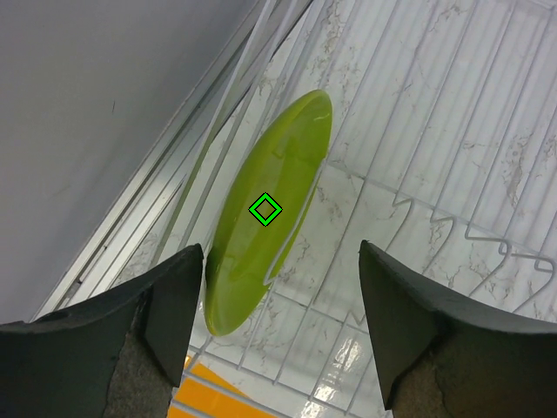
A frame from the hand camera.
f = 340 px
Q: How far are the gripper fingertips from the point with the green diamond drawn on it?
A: 0.021 metres
